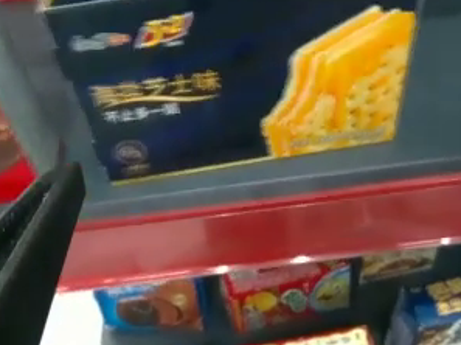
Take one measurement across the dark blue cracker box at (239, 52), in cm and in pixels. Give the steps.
True span ≈ 15.2 cm
Edge pixels: (69, 77), (415, 28)
Apparent span = sqrt((415 - 69)^2 + (77 - 28)^2) = 349 px
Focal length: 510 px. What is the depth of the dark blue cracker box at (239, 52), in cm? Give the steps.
Depth = focal length * true span / apparent span = 510 * 15.2 / 349 = 22.2 cm
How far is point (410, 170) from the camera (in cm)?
26.1
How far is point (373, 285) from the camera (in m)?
0.627
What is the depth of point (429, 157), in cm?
26.1
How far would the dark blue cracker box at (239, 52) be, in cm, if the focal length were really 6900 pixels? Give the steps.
Depth = focal length * true span / apparent span = 6900 * 15.2 / 349 = 300.5 cm
